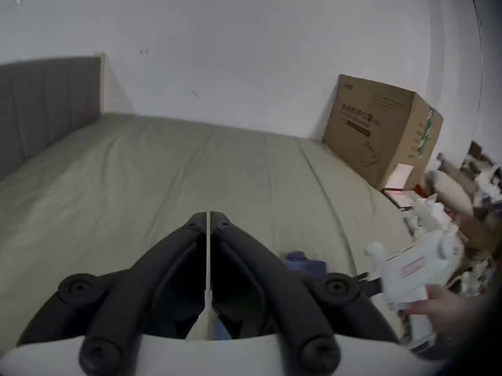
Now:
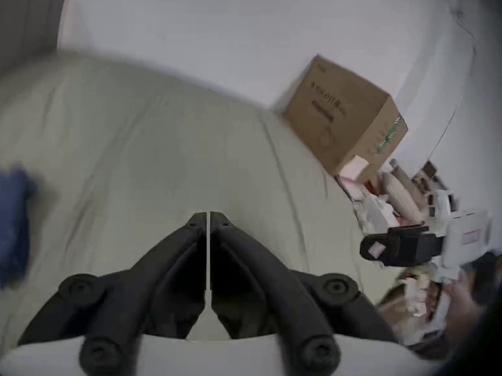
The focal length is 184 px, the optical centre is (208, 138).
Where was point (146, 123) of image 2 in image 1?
[195, 172]
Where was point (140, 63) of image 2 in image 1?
[180, 116]
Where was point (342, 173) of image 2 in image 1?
[388, 186]
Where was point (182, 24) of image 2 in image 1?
[212, 75]
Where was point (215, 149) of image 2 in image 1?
[262, 187]
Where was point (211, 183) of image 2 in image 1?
[261, 219]
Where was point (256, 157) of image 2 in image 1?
[301, 188]
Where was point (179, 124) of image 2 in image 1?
[225, 169]
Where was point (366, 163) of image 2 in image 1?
[410, 168]
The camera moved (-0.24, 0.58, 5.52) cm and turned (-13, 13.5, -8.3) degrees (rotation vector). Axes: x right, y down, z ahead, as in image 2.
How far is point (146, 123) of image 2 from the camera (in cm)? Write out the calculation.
Same point in image 1: (195, 172)
Lens distortion: small
With the camera's turn undone = (195, 172) rotated by (13, -13.5, 8.3) degrees = (148, 125)
Disparity in x = 148 - 146 = 2 px, too small to triangulate
Depth ≈ 50.7 cm
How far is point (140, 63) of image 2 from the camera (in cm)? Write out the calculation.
Same point in image 1: (180, 116)
Lens distortion: too large to triangulate
Depth ≈ 92.6 cm
